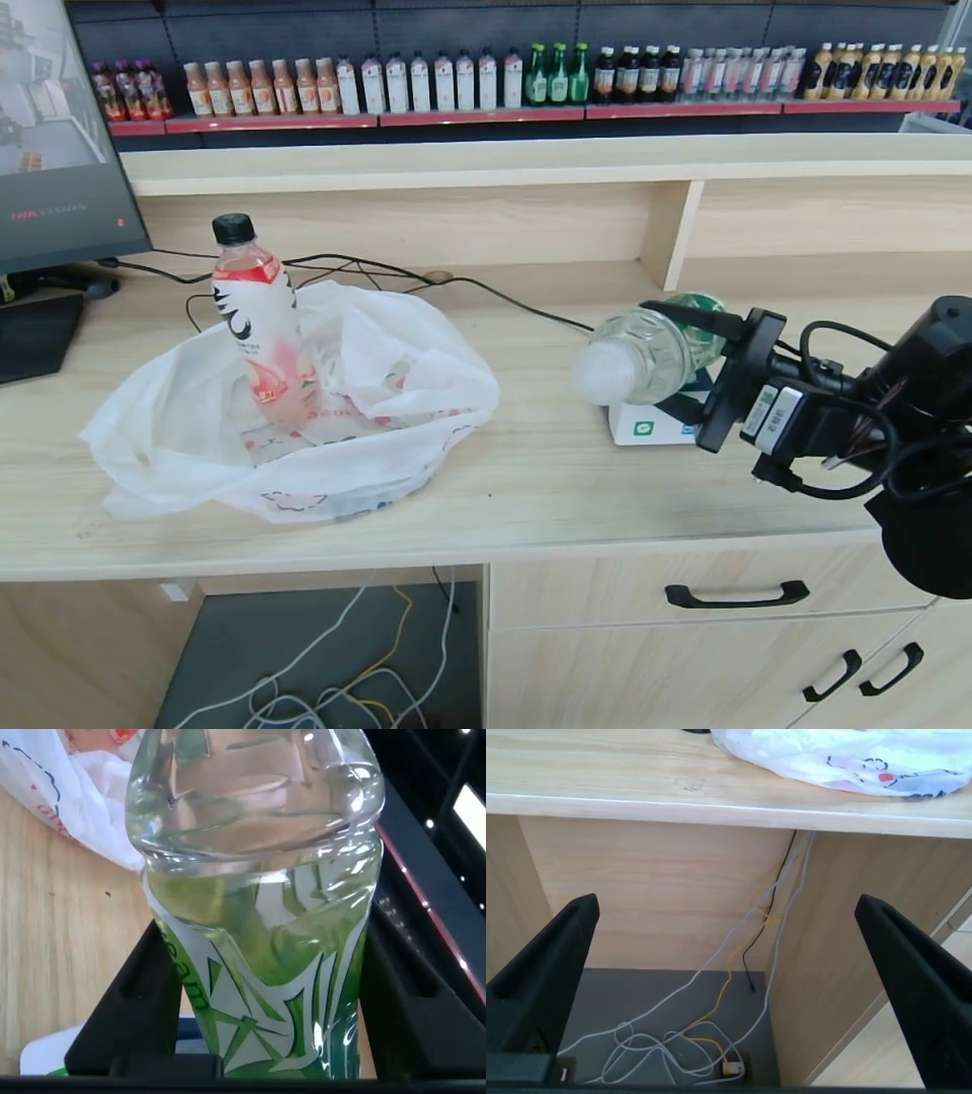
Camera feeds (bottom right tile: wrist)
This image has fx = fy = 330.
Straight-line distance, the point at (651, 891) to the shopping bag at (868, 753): 749 mm.
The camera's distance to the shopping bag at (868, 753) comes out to 307 mm.
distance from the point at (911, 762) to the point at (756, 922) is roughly 768 mm
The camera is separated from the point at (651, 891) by 962 mm.
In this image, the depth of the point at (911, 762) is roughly 323 mm.
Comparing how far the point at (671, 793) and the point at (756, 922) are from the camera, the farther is the point at (756, 922).
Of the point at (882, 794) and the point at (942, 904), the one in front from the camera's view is the point at (882, 794).
